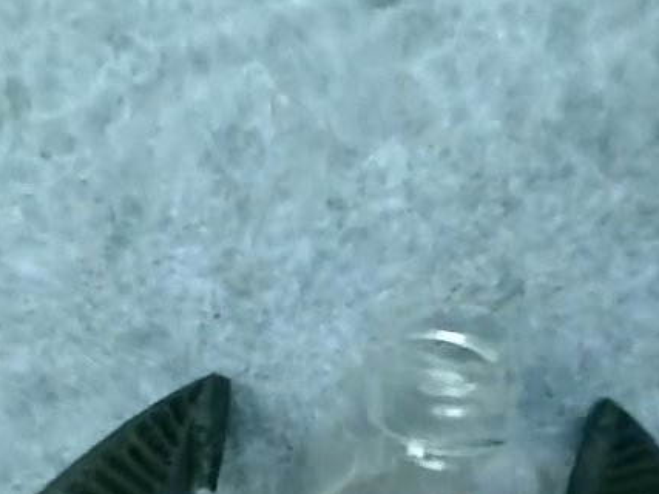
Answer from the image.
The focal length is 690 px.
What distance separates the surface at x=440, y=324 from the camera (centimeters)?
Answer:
I'd estimate 11.2 cm.
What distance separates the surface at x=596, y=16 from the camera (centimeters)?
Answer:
I'd estimate 9.6 cm.
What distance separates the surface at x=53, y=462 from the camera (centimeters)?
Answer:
I'd estimate 12.0 cm.
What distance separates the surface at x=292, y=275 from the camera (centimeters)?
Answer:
I'd estimate 10.8 cm.
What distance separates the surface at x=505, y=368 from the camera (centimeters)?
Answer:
I'd estimate 11.5 cm.
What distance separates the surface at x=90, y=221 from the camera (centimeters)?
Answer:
I'd estimate 10.4 cm.
